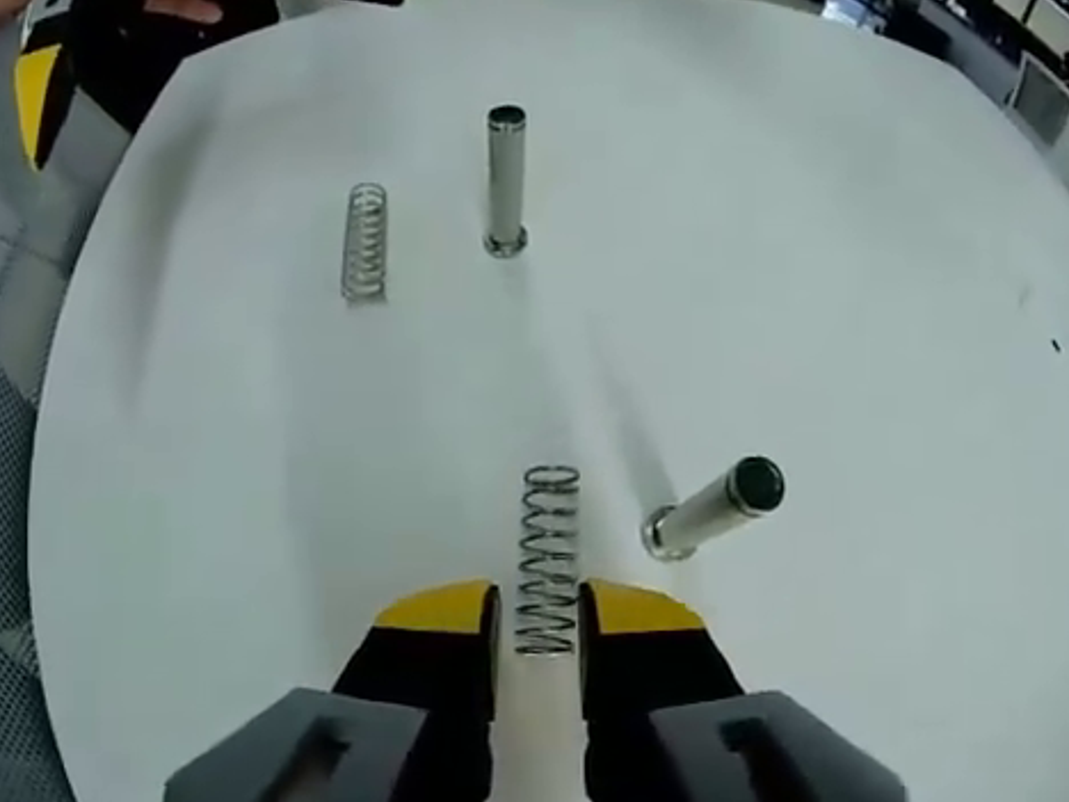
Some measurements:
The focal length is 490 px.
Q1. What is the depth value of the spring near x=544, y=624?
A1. The camera is 11.7 centimeters from the spring near x=544, y=624.

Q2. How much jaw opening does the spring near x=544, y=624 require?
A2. Something like 1.5 centimeters.

